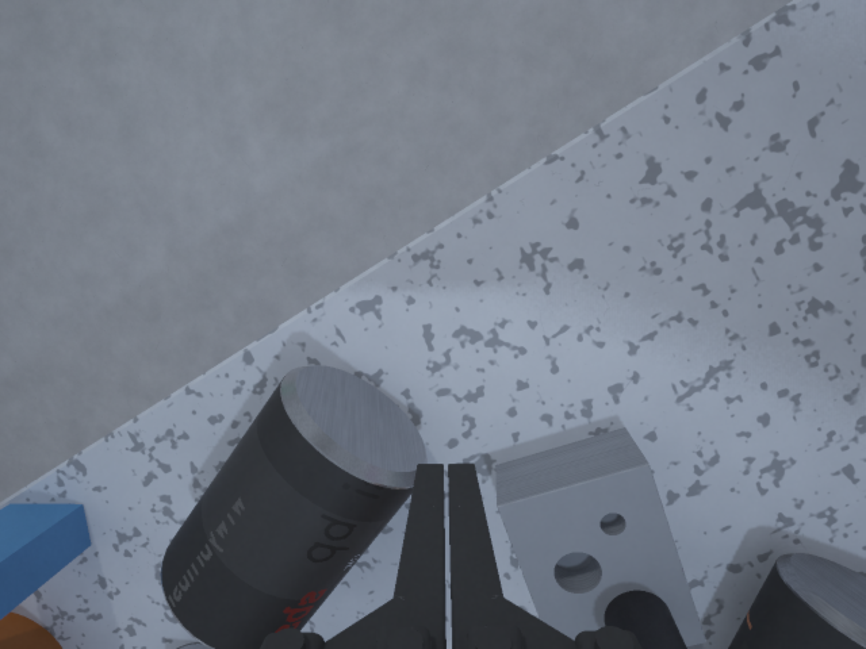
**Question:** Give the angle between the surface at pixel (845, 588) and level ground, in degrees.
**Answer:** 90

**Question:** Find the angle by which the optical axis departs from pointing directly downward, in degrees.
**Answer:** 13

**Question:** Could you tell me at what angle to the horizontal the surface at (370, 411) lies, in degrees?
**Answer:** 90

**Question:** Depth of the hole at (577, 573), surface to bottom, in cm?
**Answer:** 1.6

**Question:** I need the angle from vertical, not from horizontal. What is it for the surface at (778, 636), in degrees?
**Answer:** 14

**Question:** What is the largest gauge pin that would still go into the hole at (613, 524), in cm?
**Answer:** 1.1

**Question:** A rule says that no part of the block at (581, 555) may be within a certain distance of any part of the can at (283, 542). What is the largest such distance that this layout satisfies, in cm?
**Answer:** 3.3

